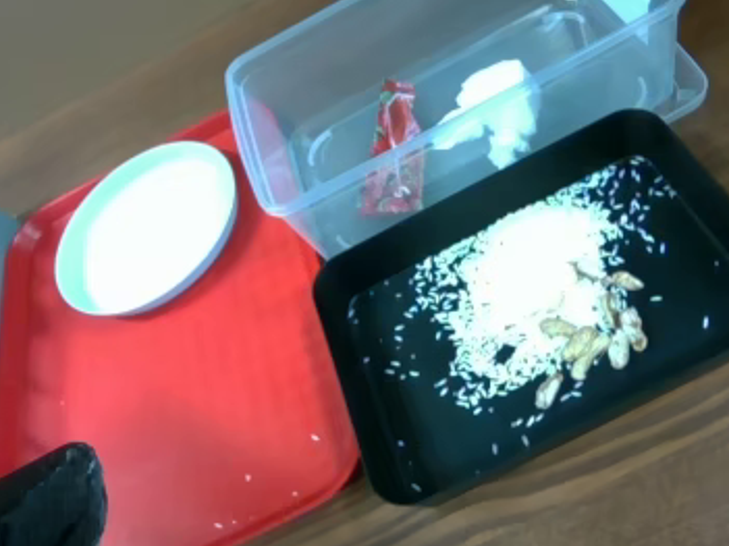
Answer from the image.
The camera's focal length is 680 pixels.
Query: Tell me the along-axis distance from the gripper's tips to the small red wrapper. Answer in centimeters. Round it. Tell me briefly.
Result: Estimated 36 cm.
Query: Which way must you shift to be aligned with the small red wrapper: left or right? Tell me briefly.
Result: The small red wrapper? left.
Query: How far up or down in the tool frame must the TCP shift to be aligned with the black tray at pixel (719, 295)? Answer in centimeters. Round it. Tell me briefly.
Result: Move the gripper 14 cm down.
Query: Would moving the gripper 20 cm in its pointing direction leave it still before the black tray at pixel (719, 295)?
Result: Yes.
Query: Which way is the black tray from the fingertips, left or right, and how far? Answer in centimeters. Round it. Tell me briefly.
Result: Just about 18 cm to the right.
